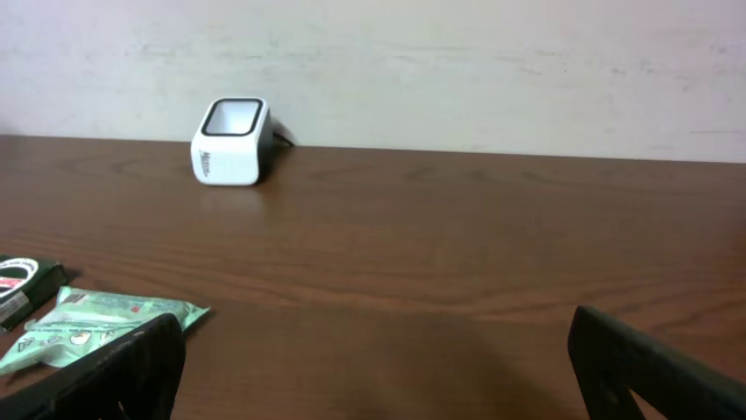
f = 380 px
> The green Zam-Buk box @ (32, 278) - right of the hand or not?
No.
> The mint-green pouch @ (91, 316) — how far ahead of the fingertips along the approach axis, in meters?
0.143 m or so.
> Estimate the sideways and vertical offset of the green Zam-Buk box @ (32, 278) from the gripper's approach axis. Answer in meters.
It's 0.284 m left and 0.112 m down.
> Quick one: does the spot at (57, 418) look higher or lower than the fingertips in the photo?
The spot at (57, 418) is lower in the photo.
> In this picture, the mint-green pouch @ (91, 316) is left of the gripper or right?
The mint-green pouch @ (91, 316)? left.
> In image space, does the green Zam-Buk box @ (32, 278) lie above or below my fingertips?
The green Zam-Buk box @ (32, 278) appears above the fingertips in the 2D image.
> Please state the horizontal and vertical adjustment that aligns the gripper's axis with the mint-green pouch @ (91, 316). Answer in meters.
Shift 0.205 m left and 0.115 m down.
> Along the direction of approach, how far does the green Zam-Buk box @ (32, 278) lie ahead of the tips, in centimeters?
About 18.7 cm.
